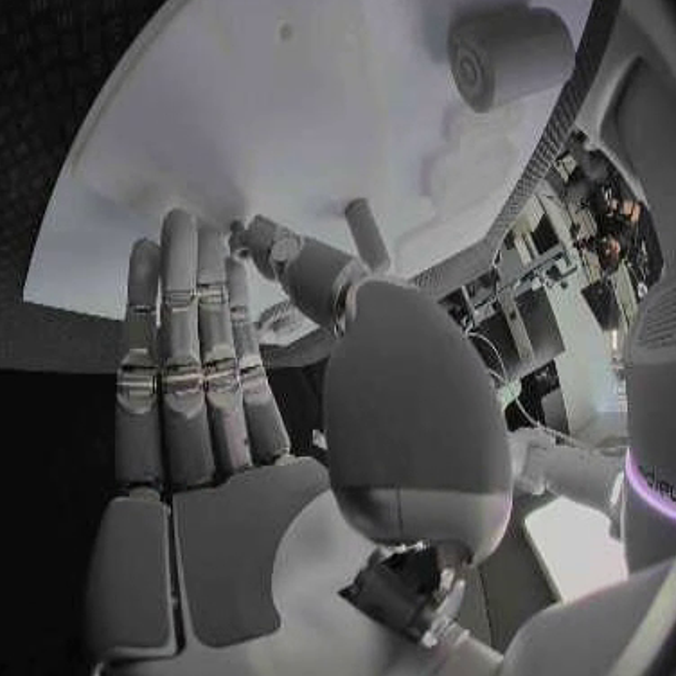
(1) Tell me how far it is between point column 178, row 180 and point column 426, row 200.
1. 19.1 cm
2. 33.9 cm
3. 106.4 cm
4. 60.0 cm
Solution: 1
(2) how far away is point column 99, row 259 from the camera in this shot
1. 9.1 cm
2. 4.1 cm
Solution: 1
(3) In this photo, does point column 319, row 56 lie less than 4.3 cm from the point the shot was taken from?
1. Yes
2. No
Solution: 2
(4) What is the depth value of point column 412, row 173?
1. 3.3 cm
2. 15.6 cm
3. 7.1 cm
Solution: 2
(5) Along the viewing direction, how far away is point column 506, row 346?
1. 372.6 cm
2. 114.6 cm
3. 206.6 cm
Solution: 2
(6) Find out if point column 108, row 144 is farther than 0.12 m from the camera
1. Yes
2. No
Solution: 2
